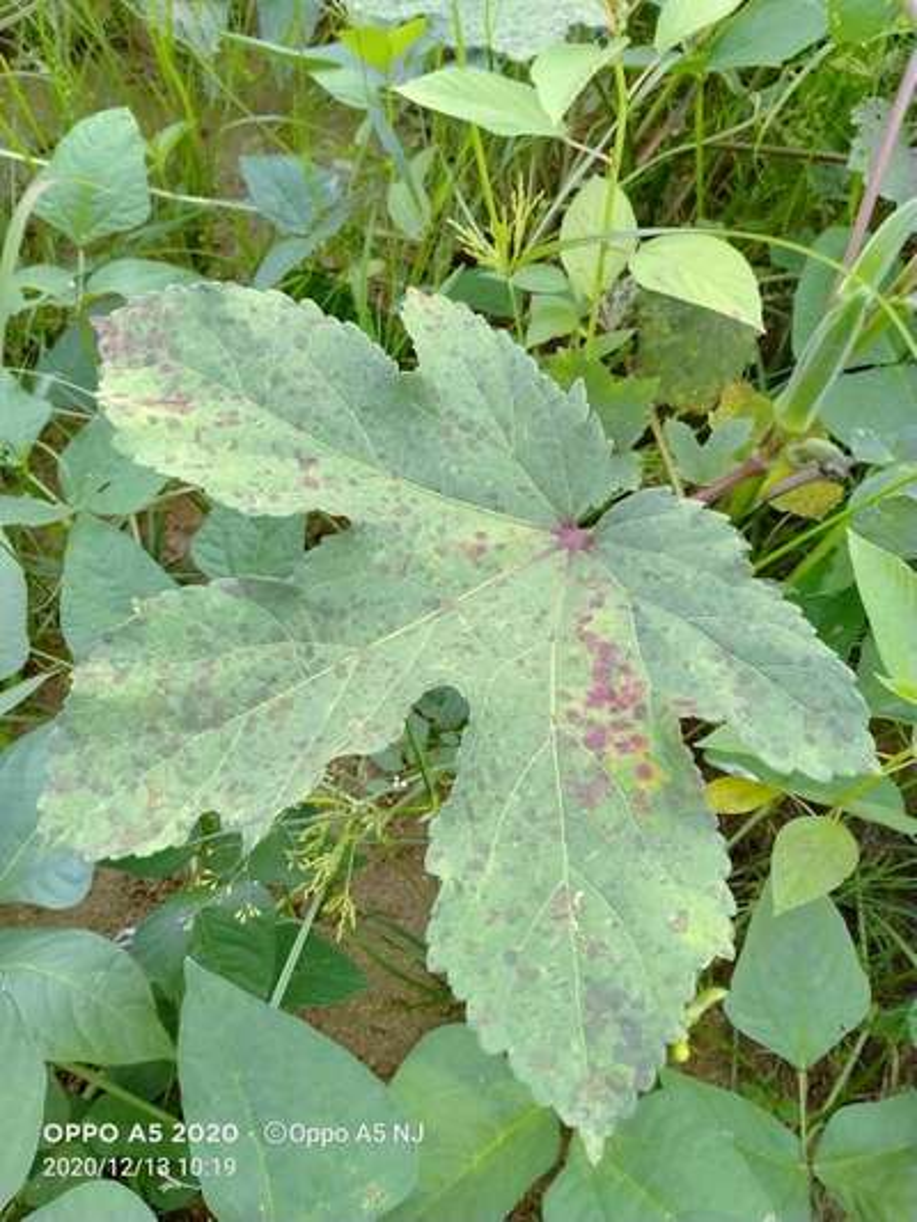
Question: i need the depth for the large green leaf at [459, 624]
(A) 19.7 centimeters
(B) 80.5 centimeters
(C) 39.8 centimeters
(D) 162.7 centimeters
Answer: B

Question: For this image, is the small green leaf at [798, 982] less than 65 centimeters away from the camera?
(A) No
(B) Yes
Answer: A

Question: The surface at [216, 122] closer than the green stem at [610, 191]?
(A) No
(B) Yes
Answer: A

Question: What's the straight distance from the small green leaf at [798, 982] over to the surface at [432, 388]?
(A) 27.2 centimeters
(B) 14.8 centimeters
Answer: A

